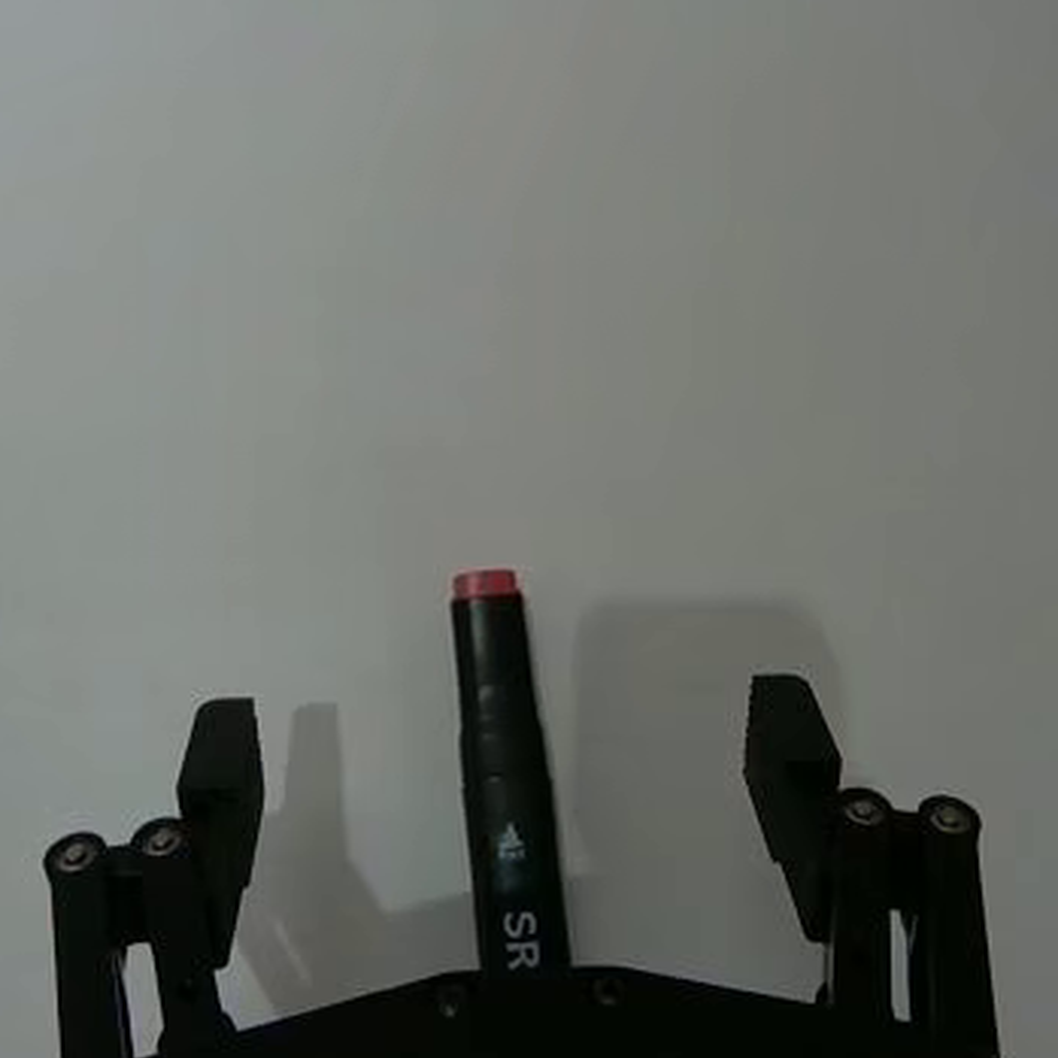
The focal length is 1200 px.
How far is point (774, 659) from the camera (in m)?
0.243
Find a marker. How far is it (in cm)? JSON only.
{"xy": [498, 771], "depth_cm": 21.7}
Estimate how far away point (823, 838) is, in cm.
14.8
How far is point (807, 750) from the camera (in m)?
0.155
